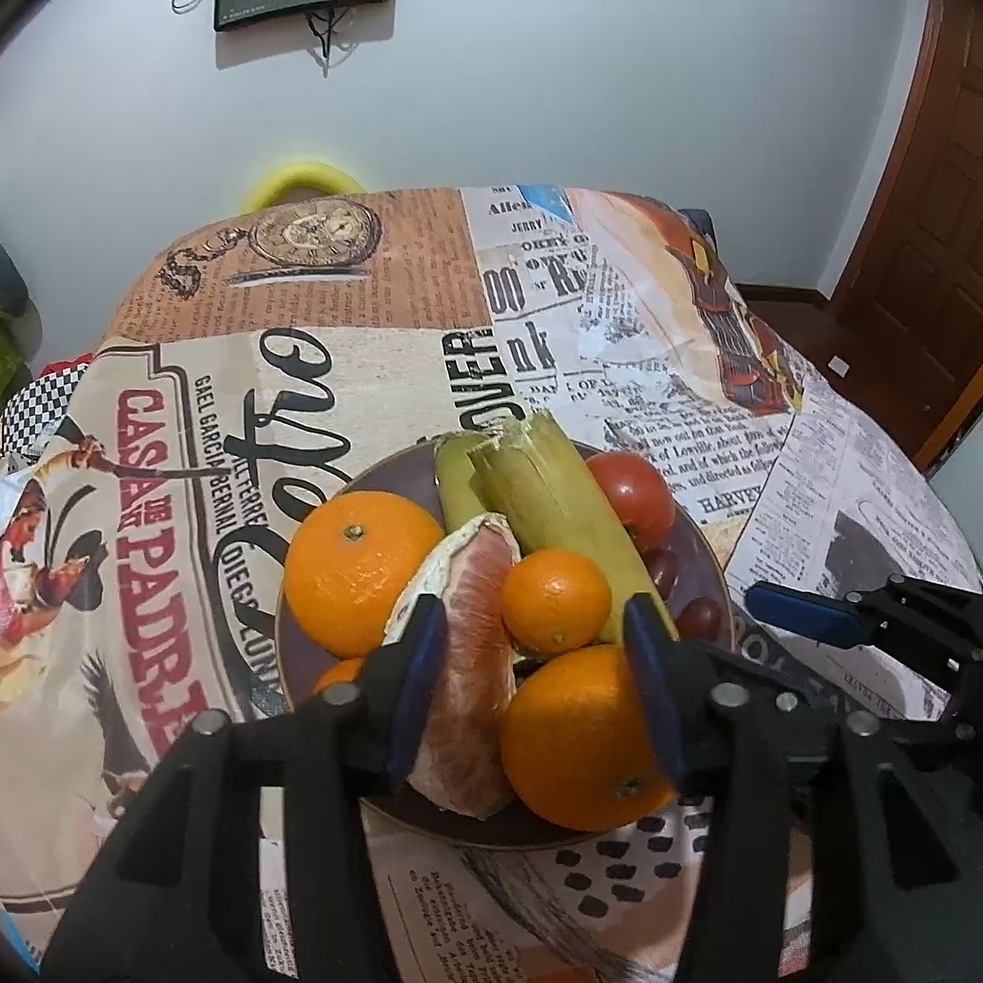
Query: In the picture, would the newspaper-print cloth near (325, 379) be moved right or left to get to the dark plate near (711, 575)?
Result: Right
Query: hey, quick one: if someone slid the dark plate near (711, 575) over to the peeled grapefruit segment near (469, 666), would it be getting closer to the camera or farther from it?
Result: Closer
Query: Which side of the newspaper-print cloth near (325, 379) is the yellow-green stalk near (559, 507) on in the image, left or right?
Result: Right
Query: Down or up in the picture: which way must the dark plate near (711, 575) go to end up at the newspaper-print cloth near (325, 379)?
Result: Up
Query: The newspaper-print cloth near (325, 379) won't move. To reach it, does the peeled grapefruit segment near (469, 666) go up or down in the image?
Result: Up
